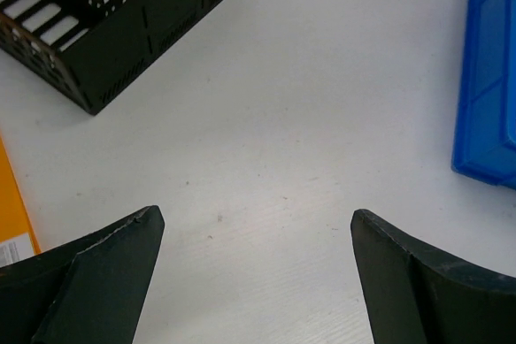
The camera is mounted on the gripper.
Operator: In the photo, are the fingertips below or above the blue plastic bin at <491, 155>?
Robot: below
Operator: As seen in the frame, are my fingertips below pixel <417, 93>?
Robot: yes
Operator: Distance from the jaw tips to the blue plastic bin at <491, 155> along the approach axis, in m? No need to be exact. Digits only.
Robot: 0.15
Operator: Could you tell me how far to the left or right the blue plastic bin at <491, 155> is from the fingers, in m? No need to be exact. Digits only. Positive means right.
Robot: 0.23
